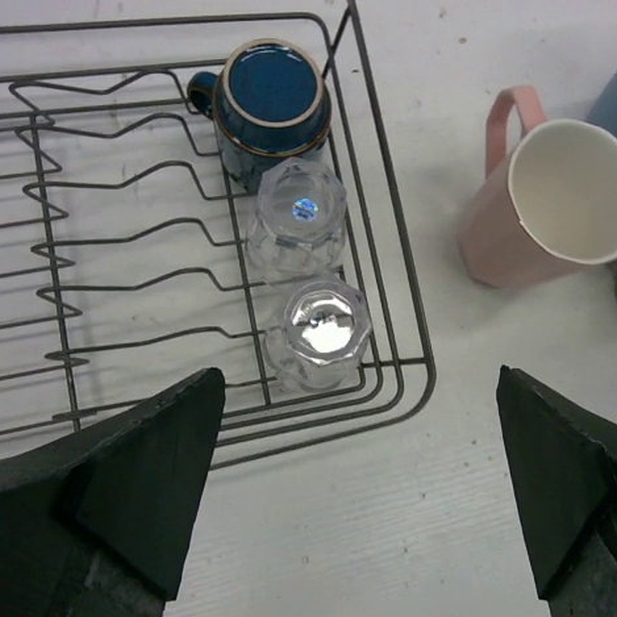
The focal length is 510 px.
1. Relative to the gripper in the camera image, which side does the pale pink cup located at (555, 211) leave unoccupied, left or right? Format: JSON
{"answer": "left"}
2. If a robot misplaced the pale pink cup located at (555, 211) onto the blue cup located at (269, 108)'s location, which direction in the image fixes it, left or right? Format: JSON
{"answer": "right"}
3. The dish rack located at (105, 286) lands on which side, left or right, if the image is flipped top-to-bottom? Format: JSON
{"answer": "left"}
